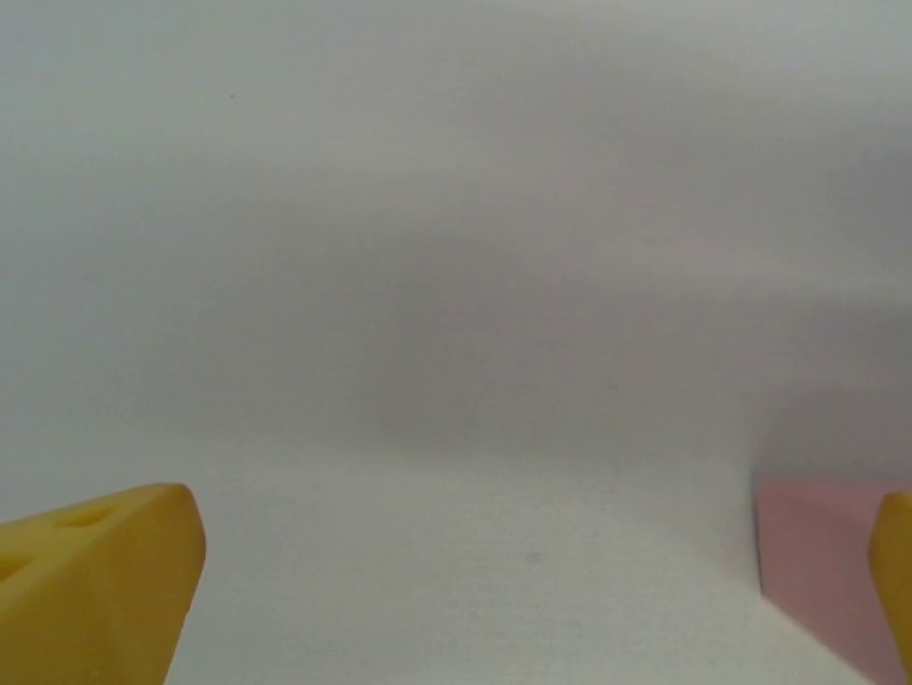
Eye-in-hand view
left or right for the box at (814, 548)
right
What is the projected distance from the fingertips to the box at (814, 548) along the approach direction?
99mm
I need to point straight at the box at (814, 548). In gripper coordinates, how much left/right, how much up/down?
93mm right and 115mm down
